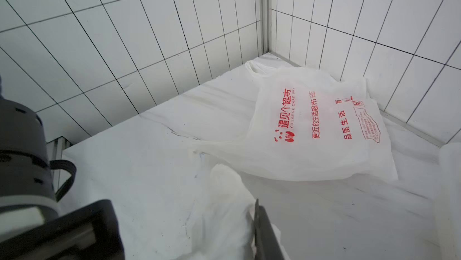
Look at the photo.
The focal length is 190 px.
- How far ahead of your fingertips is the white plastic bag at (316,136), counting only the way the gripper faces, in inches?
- 11.3 in
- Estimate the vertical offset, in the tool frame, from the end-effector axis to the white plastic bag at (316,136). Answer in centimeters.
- 14.3 cm down
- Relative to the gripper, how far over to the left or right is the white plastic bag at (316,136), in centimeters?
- 15.2 cm to the right
